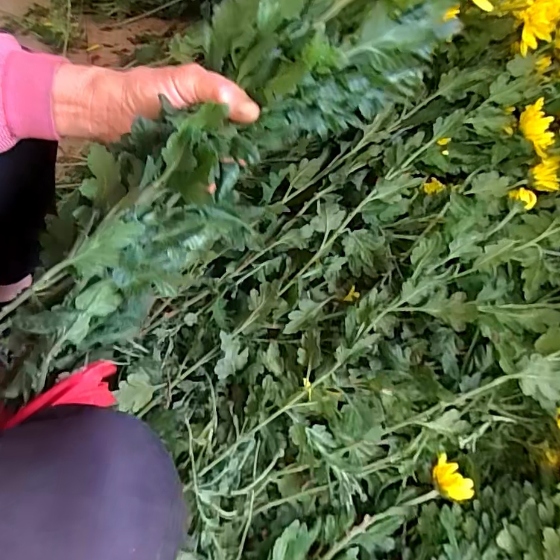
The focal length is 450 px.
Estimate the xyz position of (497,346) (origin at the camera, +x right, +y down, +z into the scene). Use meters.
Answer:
(0.255, 0.072, 0.571)

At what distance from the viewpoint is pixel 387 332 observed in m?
0.597

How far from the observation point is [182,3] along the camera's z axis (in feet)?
3.051

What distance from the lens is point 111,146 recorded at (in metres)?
0.314

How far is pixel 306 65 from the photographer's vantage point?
0.897 feet

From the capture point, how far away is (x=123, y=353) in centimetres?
58.8

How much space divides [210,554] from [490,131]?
0.630 metres

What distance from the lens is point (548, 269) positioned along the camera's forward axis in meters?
0.584

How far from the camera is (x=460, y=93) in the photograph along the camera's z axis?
1.932 feet

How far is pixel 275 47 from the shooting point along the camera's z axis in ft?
0.909

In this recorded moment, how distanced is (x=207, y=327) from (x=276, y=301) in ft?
0.332

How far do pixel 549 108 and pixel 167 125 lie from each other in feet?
1.907

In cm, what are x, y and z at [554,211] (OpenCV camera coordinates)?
(34.7, -9.2, 59.0)

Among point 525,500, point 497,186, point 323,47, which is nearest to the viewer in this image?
point 323,47

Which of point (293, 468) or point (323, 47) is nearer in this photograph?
point (323, 47)

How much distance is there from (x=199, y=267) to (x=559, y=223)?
1.490 feet

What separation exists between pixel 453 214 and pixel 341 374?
0.254 metres

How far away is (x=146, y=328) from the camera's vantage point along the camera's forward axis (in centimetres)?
60.3

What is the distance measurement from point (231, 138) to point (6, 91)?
0.557ft

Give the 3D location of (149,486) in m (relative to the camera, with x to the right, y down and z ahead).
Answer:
(-0.075, 0.113, 0.265)

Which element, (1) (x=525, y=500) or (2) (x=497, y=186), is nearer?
(1) (x=525, y=500)

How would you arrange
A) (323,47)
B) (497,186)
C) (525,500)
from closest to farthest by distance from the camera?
(323,47) < (525,500) < (497,186)

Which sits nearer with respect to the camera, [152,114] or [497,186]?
[152,114]
